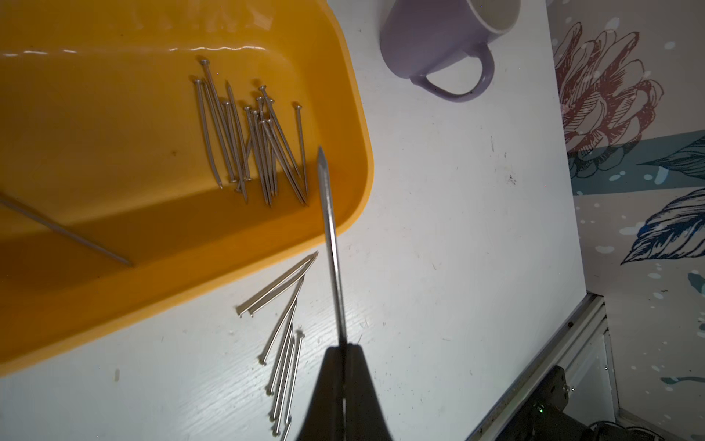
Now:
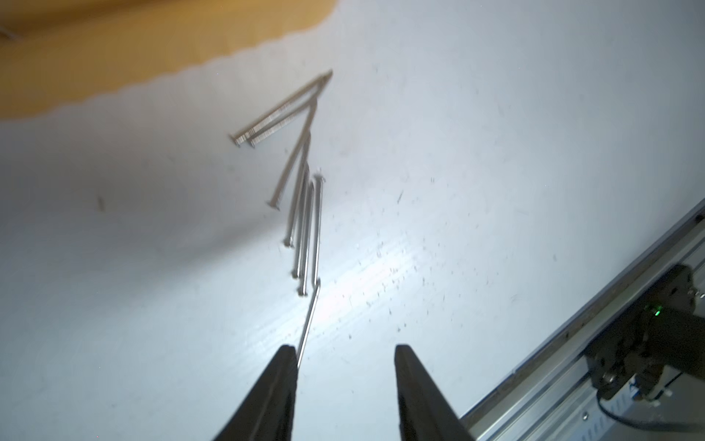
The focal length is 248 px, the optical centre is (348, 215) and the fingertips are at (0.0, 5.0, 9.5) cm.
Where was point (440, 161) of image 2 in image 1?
[390, 308]
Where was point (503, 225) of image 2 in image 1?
[433, 351]
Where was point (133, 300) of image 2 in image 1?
out of view
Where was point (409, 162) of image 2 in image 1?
[367, 312]
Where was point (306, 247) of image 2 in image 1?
[283, 391]
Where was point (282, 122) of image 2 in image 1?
[277, 293]
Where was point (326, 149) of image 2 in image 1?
[307, 309]
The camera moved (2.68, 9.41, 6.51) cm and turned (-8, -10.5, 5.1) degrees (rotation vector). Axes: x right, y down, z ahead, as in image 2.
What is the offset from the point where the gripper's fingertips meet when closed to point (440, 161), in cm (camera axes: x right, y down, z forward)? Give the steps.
Same point in image 1: (390, 308)
Lens distortion: small, but non-square pixels can throw off triangulation
Estimated depth ≈ 20.6 cm
Right of the camera ≈ 7.6 cm
Down from the camera ≈ -4.3 cm
Offset = (right, down, depth) - fingertips = (7.6, -4.3, 20.6) - (0.0, 5.0, 9.5) = (7.6, -9.3, 11.1) cm
Between the fingers? no
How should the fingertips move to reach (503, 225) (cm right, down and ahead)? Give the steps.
Same point in image 1: (433, 351)
Lens distortion: small, but non-square pixels can throw off triangulation
Estimated depth ≈ 23.3 cm
Right of the camera = (x - centre x) × depth / focal length = (503 - 348) × 23.3 / 248 = 14.6 cm
Down from the camera = (y - centre y) × depth / focal length = (225 - 215) × 23.3 / 248 = 0.9 cm
Offset = (right, down, depth) - fingertips = (14.6, 0.9, 23.3) - (0.0, 5.0, 9.5) = (14.6, -4.1, 13.8) cm
Between the fingers? no
